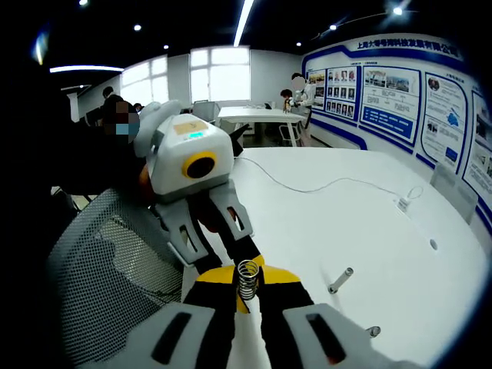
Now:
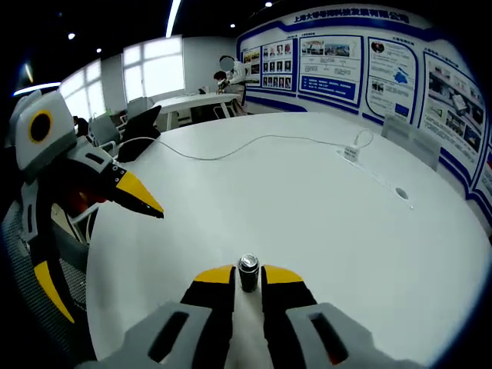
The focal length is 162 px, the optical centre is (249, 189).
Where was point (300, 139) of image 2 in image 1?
[366, 183]
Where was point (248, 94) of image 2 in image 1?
[312, 116]
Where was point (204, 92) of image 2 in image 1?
[269, 107]
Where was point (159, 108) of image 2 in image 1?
[247, 126]
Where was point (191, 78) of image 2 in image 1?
[257, 91]
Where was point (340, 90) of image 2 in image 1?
[399, 126]
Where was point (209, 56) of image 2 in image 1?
[275, 71]
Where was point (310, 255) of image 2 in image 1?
[367, 278]
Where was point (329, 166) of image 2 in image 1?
[386, 213]
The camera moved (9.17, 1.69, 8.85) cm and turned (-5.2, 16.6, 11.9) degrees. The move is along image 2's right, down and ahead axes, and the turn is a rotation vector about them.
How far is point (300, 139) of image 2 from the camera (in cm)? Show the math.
Same point in image 1: (366, 183)
Lens distortion: too large to triangulate
Depth ~ 45.9 cm
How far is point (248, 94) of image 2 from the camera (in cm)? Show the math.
Same point in image 1: (312, 116)
Lens distortion: too large to triangulate
Depth ~ 377.4 cm
